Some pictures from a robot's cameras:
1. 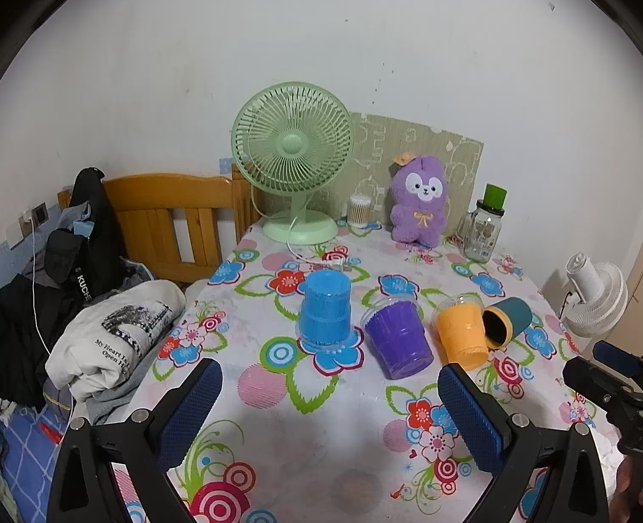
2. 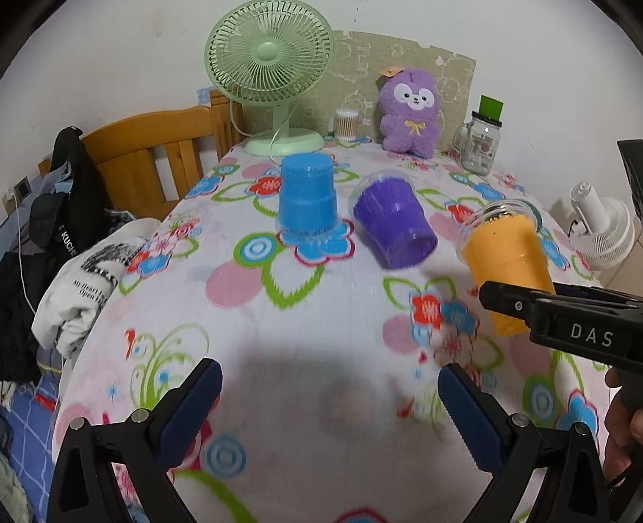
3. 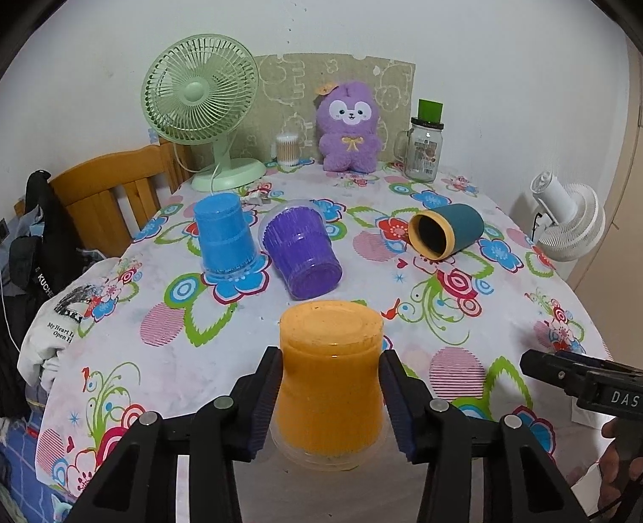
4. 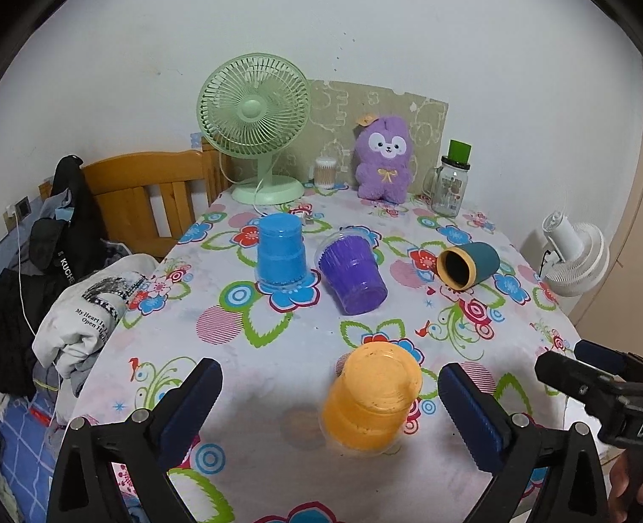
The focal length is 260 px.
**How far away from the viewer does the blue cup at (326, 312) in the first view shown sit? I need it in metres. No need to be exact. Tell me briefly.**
Roughly 0.29 m.

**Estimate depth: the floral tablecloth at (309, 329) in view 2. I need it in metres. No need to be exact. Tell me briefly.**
0.20 m or so.

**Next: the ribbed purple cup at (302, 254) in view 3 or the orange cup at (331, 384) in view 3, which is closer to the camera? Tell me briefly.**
The orange cup is closest.

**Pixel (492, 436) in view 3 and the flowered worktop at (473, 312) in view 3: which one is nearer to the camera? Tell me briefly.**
Looks like pixel (492, 436) in view 3.

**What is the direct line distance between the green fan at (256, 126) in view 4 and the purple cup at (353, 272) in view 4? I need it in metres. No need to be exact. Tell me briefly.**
Straight line: 0.33 m.

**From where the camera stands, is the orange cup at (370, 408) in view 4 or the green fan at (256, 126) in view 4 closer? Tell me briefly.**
Pretty sure it's the orange cup.

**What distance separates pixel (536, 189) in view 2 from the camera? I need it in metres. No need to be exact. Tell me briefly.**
0.61 m or so.

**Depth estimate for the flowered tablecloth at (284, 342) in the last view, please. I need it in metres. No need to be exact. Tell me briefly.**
Roughly 0.26 m.

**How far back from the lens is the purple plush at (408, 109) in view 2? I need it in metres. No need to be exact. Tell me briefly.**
It's about 0.46 m away.

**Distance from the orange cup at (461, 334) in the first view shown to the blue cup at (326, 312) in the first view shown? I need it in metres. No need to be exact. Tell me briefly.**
I'd say 0.17 m.

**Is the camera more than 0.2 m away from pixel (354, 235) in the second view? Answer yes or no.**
yes

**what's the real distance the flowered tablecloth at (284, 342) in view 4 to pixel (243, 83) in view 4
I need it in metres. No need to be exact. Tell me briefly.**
They're about 0.43 m apart.

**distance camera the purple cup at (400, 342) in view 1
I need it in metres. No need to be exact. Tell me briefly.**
It's roughly 0.26 m from the lens.

